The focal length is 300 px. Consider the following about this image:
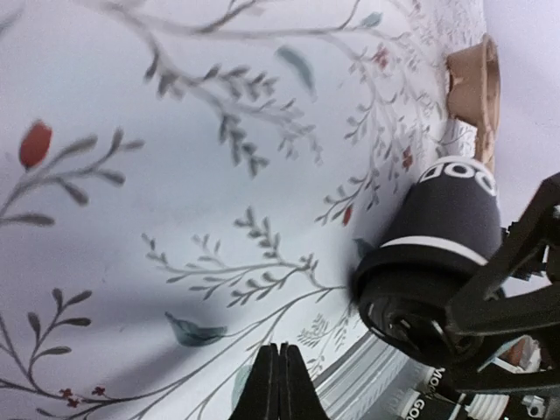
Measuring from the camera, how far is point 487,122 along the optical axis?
20.8cm

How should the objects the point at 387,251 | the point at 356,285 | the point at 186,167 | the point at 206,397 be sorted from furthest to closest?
1. the point at 356,285
2. the point at 387,251
3. the point at 206,397
4. the point at 186,167

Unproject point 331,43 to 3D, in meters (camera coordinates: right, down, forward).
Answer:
(0.023, -0.071, 0.116)

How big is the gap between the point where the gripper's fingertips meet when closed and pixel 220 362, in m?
0.028

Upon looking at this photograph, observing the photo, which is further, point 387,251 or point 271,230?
point 387,251

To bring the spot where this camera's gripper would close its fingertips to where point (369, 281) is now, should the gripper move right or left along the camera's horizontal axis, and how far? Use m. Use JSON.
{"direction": "right", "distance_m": 0.049}

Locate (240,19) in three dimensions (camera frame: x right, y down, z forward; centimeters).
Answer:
(-1.2, -6.1, 8.4)

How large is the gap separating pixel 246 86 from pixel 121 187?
0.166 feet

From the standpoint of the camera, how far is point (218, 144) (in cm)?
8.9

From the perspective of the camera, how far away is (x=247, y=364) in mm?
117

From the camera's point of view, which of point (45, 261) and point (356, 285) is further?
point (356, 285)

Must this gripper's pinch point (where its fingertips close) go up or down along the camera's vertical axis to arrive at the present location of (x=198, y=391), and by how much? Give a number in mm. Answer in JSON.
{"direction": "down", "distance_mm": 22}

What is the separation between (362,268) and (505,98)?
60.0cm

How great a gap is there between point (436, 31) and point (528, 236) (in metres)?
0.208

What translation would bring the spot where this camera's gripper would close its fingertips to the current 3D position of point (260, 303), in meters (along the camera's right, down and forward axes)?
(-0.007, -0.013, 0.022)

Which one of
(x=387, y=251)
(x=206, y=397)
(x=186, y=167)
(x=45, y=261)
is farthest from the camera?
(x=387, y=251)

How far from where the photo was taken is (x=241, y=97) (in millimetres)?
91

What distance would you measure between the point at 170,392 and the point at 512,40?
2.453ft

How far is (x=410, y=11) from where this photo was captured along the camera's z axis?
6.60 inches

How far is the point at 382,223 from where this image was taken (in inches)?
7.02

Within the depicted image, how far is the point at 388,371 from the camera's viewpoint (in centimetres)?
27.0

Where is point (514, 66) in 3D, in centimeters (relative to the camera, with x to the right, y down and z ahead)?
(49.2, -29.1, 43.8)

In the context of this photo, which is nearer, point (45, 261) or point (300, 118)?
point (45, 261)

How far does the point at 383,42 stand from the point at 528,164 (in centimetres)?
58.9

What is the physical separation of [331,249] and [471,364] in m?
0.104

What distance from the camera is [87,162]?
0.063 m

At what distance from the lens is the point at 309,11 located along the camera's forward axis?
0.104 metres
